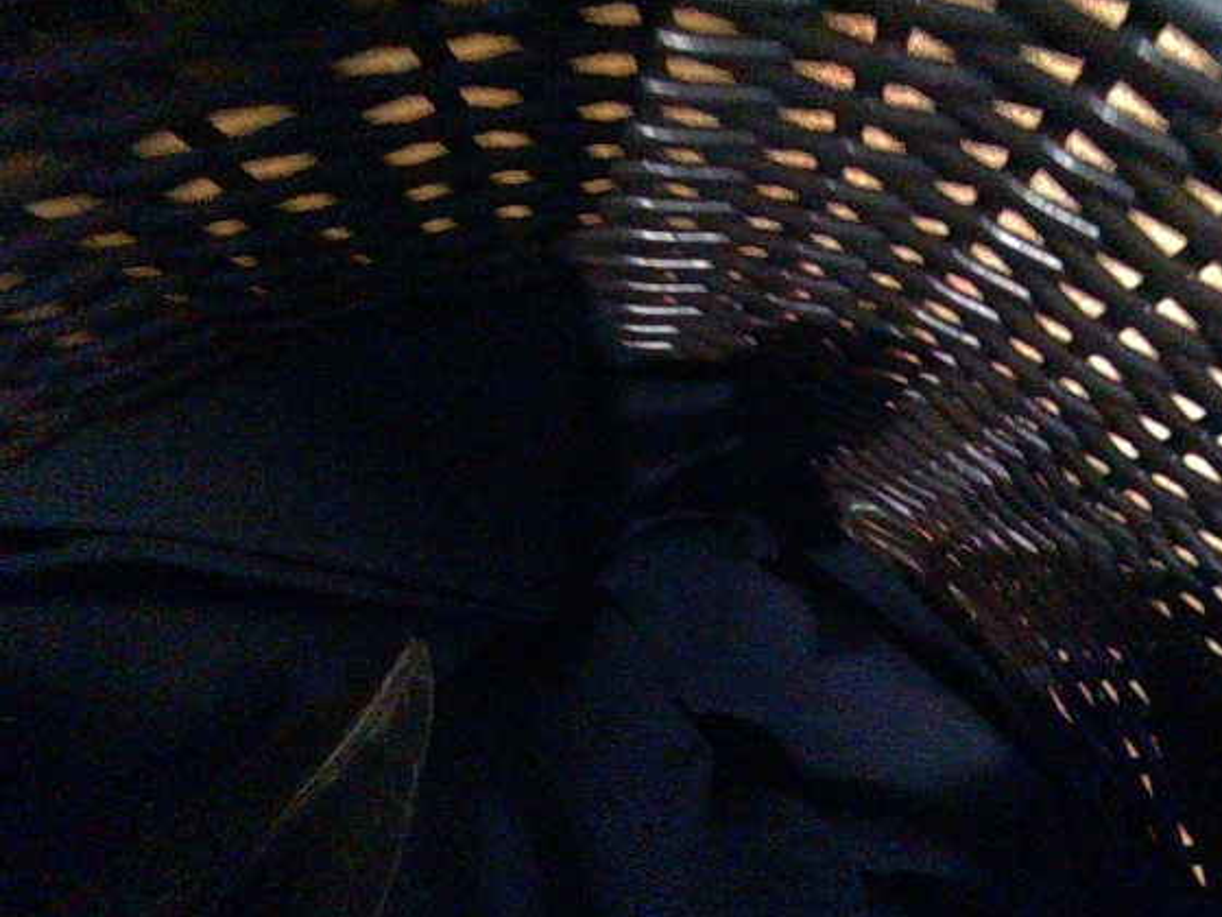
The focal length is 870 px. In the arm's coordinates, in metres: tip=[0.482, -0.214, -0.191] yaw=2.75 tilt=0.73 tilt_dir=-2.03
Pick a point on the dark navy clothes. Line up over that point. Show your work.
Dark navy clothes: pixel (721, 669)
Going straight down, the gripper lands at: (707, 647)
Gap right in the picture ≈ 0.003 m
Gap up in the picture ≈ -0.004 m
Picture right, in the arm's axes = (cos(yaw), sin(yaw)) = (cos(2.75), sin(2.75)) = (-0.924, 0.382)
Picture up, in the arm's axes = (-sin(yaw), cos(yaw)) = (-0.382, -0.924)
Move = gap right * picture right + gap up * picture up = 0.003 * (-0.924, 0.382) + (-0.004) * (-0.382, -0.924) = (-0.001, 0.005) m
Goal = tip + move = (0.482, -0.214) + (-0.001, 0.005) = (0.481, -0.209) m
Distance to move = sqrt((-0.001)^2 + 0.005^2) = 0.005 m
Already lined up (within 0.02 m)? 0.005 < 0.02, so yes
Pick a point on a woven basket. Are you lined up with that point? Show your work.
Woven basket: pixel (980, 210)
Going straight down, the gripper lands at: (707, 647)
Gap right in the picture ≈ 0.035 m
Gap up in the picture ≈ 0.065 m
Picture right, in the arm's axes = (cos(yaw), sin(yaw)) = (cos(2.75), sin(2.75)) = (-0.924, 0.382)
Picture up, in the arm's axes = (-sin(yaw), cos(yaw)) = (-0.382, -0.924)
Move = gap right * picture right + gap up * picture up = 0.035 * (-0.924, 0.382) + 0.065 * (-0.382, -0.924) = (-0.057, -0.047) m
Goal = tip + move = (0.482, -0.214) + (-0.057, -0.047) = (0.425, -0.261) m
Distance to move = sqrt((-0.057)^2 + (-0.047)^2) = 0.074 m
Lined up (within 0.02 m)? 0.074 >= 0.02, so no
